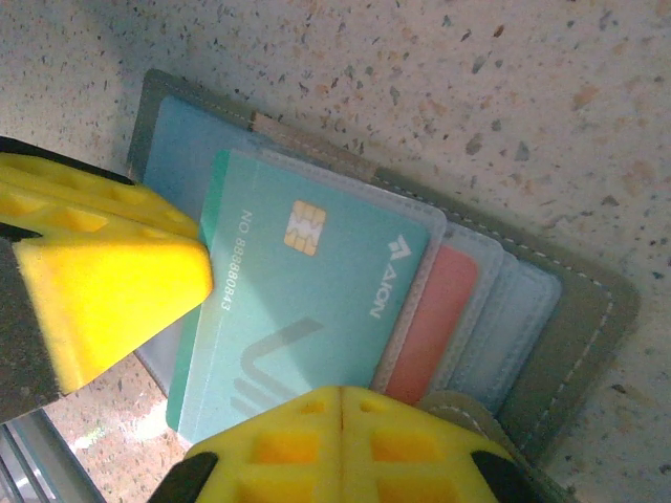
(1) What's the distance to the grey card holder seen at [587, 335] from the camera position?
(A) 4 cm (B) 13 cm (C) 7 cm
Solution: C
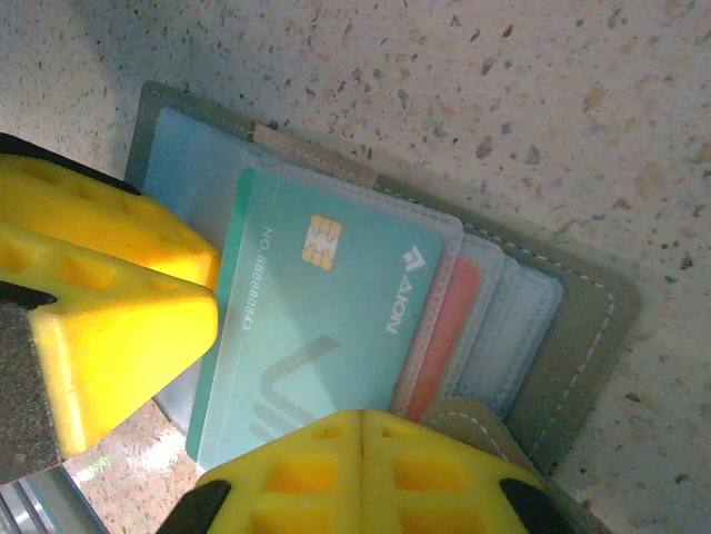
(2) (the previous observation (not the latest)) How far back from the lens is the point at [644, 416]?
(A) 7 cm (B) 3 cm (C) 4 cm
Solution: A
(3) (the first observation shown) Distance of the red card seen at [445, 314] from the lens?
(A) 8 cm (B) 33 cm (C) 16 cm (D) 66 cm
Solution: A
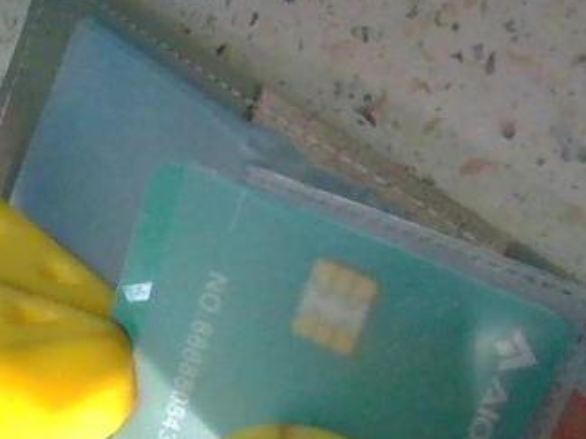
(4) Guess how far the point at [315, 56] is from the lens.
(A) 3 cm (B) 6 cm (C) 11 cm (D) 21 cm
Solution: C
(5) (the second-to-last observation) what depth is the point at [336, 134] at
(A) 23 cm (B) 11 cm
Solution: B
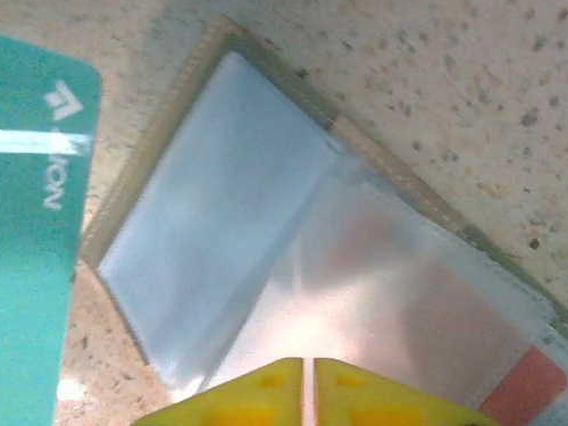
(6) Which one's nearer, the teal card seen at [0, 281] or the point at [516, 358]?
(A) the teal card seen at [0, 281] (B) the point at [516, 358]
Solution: A
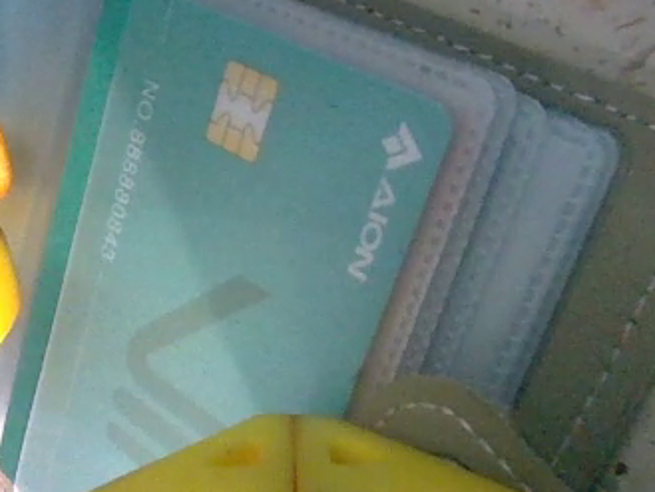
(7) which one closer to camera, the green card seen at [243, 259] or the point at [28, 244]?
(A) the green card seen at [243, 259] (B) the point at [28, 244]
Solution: A
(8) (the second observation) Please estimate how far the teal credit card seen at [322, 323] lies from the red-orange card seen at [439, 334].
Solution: 3 cm
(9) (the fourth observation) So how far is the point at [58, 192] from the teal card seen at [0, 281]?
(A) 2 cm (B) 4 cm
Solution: A
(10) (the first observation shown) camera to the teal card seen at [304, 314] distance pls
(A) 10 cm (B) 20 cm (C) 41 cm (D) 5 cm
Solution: A
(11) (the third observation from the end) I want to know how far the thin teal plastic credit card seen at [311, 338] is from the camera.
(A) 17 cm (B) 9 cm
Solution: B
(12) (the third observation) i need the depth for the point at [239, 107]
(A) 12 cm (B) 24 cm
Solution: A
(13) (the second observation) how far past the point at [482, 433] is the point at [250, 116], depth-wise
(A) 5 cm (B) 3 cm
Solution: A
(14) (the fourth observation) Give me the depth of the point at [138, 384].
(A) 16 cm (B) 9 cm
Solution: A
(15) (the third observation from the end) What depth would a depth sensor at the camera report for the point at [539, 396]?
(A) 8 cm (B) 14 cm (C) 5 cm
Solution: A
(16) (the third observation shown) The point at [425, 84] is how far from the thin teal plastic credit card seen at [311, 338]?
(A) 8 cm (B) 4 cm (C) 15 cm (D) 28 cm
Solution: B
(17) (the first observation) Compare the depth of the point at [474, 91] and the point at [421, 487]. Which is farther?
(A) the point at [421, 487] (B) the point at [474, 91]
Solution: B
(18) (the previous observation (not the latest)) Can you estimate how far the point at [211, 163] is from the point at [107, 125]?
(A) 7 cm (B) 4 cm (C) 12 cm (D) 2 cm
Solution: A
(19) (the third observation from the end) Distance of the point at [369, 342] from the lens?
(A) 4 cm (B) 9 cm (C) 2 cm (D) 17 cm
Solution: B
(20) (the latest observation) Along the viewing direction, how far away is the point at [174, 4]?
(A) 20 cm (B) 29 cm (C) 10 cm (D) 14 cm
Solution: C
